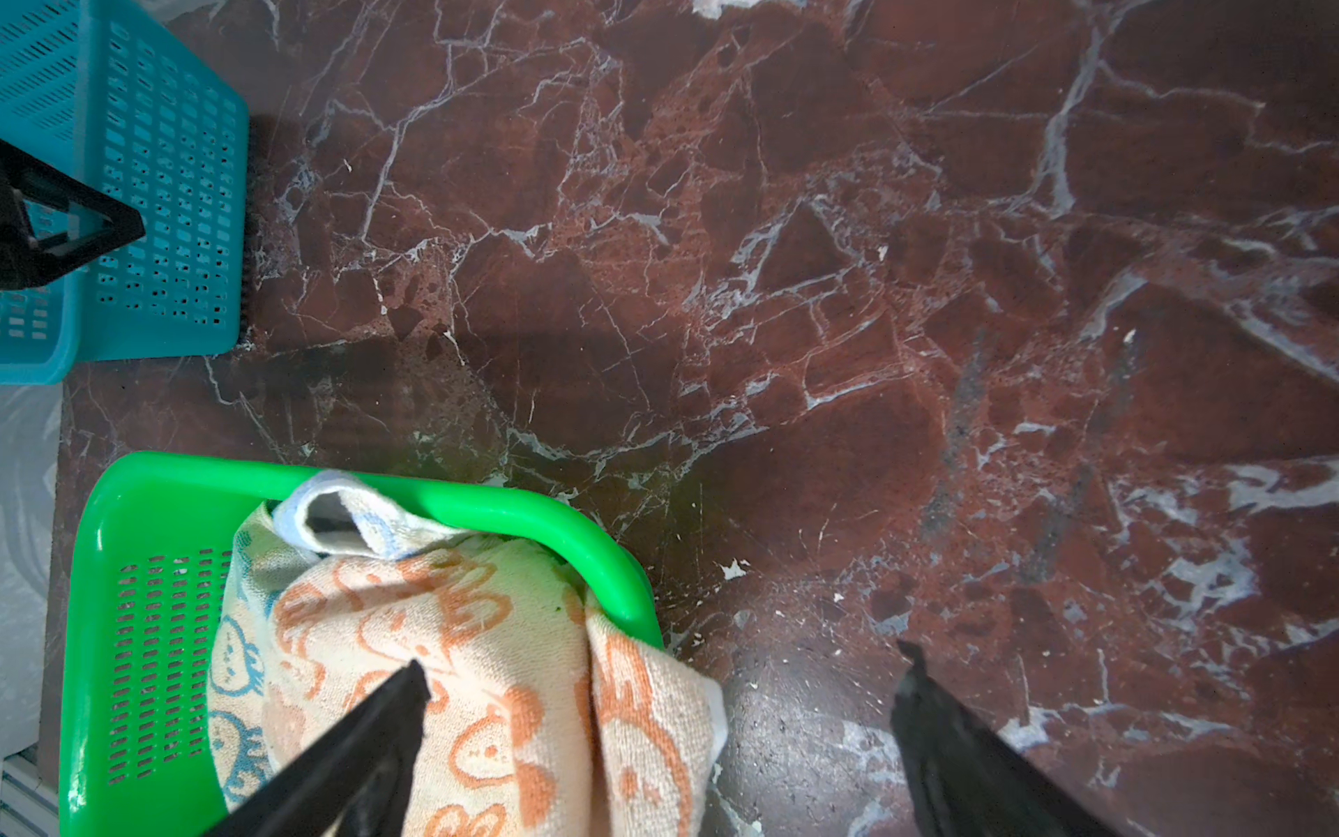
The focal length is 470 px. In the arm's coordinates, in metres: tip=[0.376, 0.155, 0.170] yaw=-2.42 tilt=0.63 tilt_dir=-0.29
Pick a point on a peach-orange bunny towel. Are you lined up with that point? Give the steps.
Peach-orange bunny towel: at (574, 730)
Going straight down, the gripper lands at: (760, 542)
Gap right in the image ~ -0.047 m
Gap up in the image ~ -0.043 m
Image right, in the arm's axes = (cos(yaw), sin(yaw)) = (cos(-2.42), sin(-2.42)) = (-0.751, -0.661)
Image up, in the arm's axes = (-sin(yaw), cos(yaw)) = (0.661, -0.751)
Move = gap right * image right + gap up * image up = -0.047 * (-0.751, -0.661) + (-0.043) * (0.661, -0.751) = (0.007, 0.063) m
Goal = tip + move = (0.376, 0.155) + (0.007, 0.063) = (0.383, 0.218) m
Distance to move = sqrt(0.007**2 + 0.063**2) = 0.063 m
Lined up (within 0.02 m)? 0.063 >= 0.02, so no
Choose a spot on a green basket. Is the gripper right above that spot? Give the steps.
Green basket: at (169, 507)
Going straight down, the gripper lands at: (760, 542)
Gap right in the image ~ -0.340 m
Gap up in the image ~ 0.014 m
Image right, in the arm's axes = (cos(yaw), sin(yaw)) = (cos(-2.42), sin(-2.42)) = (-0.751, -0.661)
Image up, in the arm's axes = (-sin(yaw), cos(yaw)) = (0.661, -0.751)
Move = gap right * image right + gap up * image up = -0.340 * (-0.751, -0.661) + 0.014 * (0.661, -0.751) = (0.265, 0.214) m
Goal = tip + move = (0.376, 0.155) + (0.265, 0.214) = (0.641, 0.369) m
Distance to move = sqrt(0.265**2 + 0.214**2) = 0.341 m
Lined up (within 0.02 m)? 0.341 >= 0.02, so no
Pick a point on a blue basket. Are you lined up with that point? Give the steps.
Blue basket: at (114, 106)
Going straight down, the gripper lands at: (760, 542)
Gap right in the image ~ -0.371 m
Gap up in the image ~ 0.244 m
Image right, in the arm's axes = (cos(yaw), sin(yaw)) = (cos(-2.42), sin(-2.42)) = (-0.751, -0.661)
Image up, in the arm's axes = (-sin(yaw), cos(yaw)) = (0.661, -0.751)
Move = gap right * image right + gap up * image up = -0.371 * (-0.751, -0.661) + 0.244 * (0.661, -0.751) = (0.440, 0.062) m
Goal = tip + move = (0.376, 0.155) + (0.440, 0.062) = (0.816, 0.217) m
Distance to move = sqrt(0.440**2 + 0.062**2) = 0.444 m
Lined up (within 0.02 m)? 0.444 >= 0.02, so no
